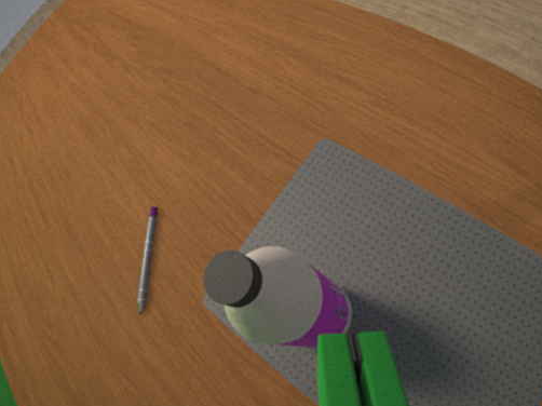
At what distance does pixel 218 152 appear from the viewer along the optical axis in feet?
1.580

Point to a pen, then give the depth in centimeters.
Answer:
(147, 258), 45.1 centimeters

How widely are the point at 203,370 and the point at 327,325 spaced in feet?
0.575

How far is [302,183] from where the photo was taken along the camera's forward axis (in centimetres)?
41.9

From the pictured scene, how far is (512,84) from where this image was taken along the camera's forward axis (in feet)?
1.190

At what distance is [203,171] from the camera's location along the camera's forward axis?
0.480m

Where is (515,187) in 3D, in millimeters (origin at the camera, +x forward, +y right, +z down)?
(326, 239, -14)

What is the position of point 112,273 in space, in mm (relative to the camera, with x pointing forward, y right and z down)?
(476, -209, 94)

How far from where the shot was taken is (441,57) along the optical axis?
41.1 cm

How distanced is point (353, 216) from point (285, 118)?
156mm

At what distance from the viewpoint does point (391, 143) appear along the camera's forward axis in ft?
1.299

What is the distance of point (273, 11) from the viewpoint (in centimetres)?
55.5

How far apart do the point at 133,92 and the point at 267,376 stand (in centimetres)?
49.7

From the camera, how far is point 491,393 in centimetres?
26.8

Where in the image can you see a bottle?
[276, 297]

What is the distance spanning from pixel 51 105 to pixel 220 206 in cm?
54.7
